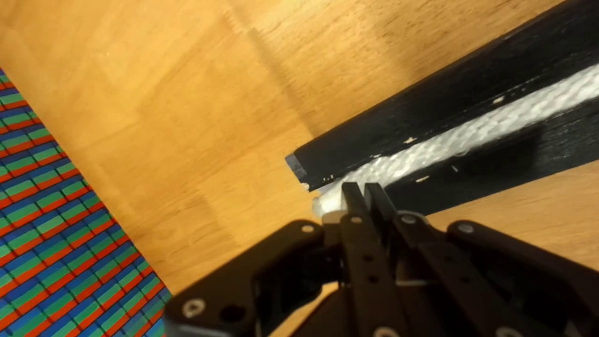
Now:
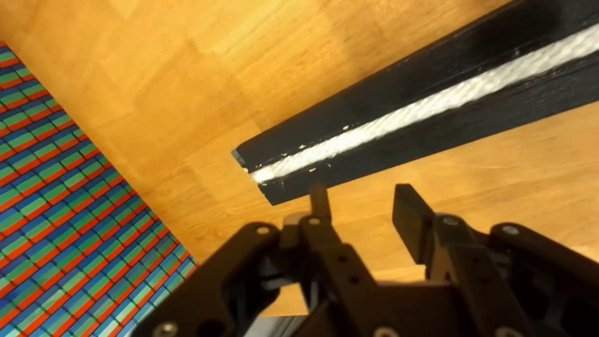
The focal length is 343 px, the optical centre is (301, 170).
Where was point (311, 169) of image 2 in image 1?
[415, 180]
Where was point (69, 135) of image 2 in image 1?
[51, 172]
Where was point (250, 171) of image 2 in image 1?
[312, 188]
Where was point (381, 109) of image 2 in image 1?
[566, 64]
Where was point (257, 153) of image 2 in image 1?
[324, 158]
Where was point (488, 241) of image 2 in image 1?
on the gripper
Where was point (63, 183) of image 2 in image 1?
[36, 228]
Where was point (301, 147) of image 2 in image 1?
[403, 143]
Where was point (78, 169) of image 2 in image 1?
[57, 211]
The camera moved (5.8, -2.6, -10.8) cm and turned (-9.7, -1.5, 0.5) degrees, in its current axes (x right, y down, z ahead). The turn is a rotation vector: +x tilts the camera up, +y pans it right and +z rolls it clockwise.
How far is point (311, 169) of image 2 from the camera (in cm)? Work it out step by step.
In image 1: (415, 180)
Lens distortion: small
Corrected for the turn = (415, 180) rotated by (9.7, 1.5, -0.5) degrees = (426, 120)
Disparity in x = 426 - 311 = 115 px
Pixels from centre = 426 - 301 = 125 px
Depth = (focal length * move right - pixels from centre * move ahead) / disparity = (343 * 5.8 - 125 * (-10.8)) / 115 = (1989.4 - (-1350)) / 115 = 3339.4 / 115 = 29.0 cm
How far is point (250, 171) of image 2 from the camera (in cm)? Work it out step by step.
In image 1: (312, 188)
Lens distortion: small
Corrected for the turn = (312, 188) rotated by (9.7, 1.5, -0.5) degrees = (321, 130)
Disparity in x = 321 - 250 = 71 px
Pixels from centre = 321 - 301 = 20 px
Depth = (focal length * move right - pixels from centre * move ahead) / disparity = (343 * 5.8 - 20 * (-10.8)) / 71 = (1989.4 - (-216)) / 71 = 2205.4 / 71 = 31.1 cm
